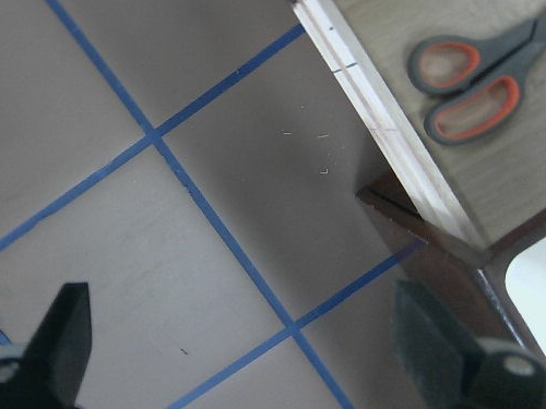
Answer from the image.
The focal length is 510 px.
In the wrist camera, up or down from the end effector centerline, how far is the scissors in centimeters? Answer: up 8.9 centimetres
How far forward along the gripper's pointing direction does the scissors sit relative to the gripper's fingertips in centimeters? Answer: 19.8 centimetres
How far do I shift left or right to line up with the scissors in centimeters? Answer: right 18.5 centimetres
